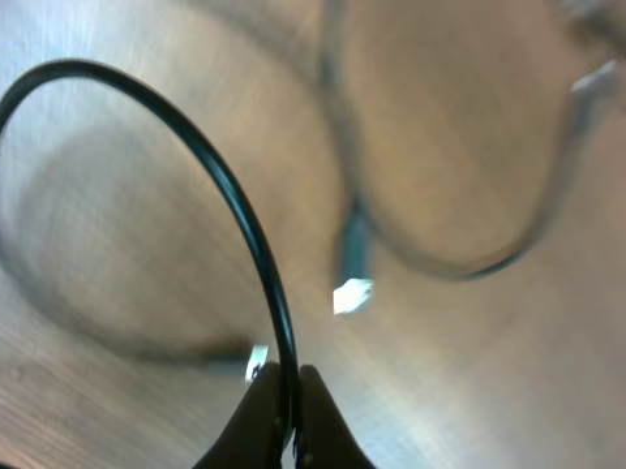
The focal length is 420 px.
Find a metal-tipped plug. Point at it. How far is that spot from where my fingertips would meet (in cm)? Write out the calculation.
Where the fingertips would meet: at (288, 385), depth ≈ 9.5 cm
Metal-tipped plug: at (354, 285), depth ≈ 20.3 cm
Forward = object depth − fingertip depth = 20.3 − 9.5 = 10.8 cm
Right of the fingertips ≈ 3.0 cm
Down from the fingertips ≈ -1.0 cm
Distance = √(forward² + right² + down²) = √(10.8² + 3.0² + (-1.0)²) = 11.3 cm
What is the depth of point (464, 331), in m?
0.234
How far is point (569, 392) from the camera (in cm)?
27.7
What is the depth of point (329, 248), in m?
0.195
